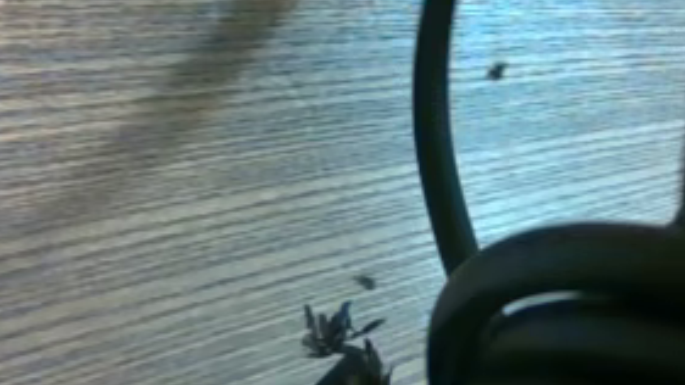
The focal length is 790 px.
Input: How far from the camera would you say the point at (344, 376) is?
Output: approximately 8.7 cm
Input: For this image, is the point at (76, 252) less than 30 cm away from the camera?
Output: yes
Input: The point at (318, 166) is how far from the point at (76, 252)?
Output: approximately 4.0 cm
Input: Distance, the point at (627, 45) to the point at (535, 320)?
Output: approximately 12.1 cm
Input: Give the depth of the point at (659, 59) relative to the camera.
Output: approximately 18.3 cm
Input: what is distance of the point at (535, 320) to the camera
Output: approximately 7.3 cm
